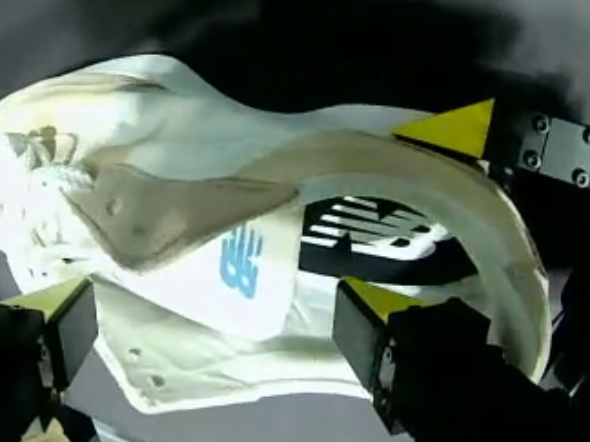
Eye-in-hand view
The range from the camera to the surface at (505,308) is 3.6 inches.
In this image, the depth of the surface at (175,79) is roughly 6.5 inches.
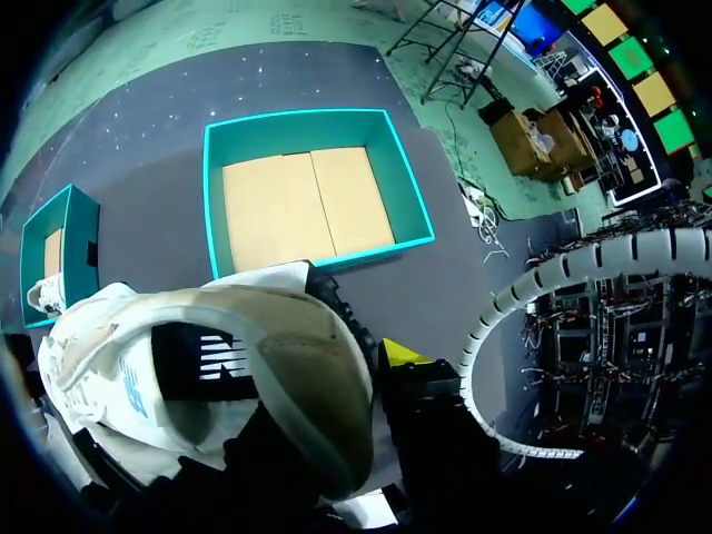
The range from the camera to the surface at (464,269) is 23.5 inches.
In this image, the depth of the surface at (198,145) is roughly 17.1 inches.
